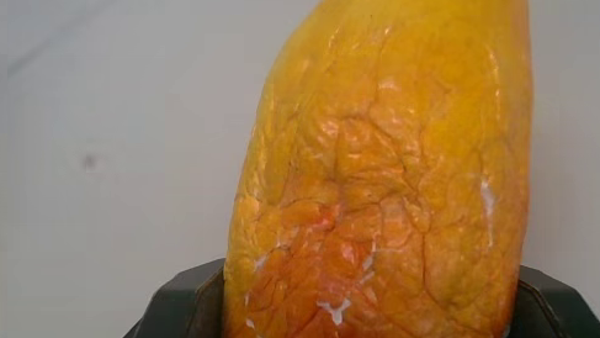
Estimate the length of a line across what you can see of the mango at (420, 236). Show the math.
True size ≈ 4.6 cm
Opposite edges: (232, 221), (523, 245)
Size in the image = √((523 − 232)² + (245 − 221)²) = 292 px
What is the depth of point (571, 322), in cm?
6.8
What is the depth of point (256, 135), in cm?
8.4
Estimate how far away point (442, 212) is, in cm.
6.7
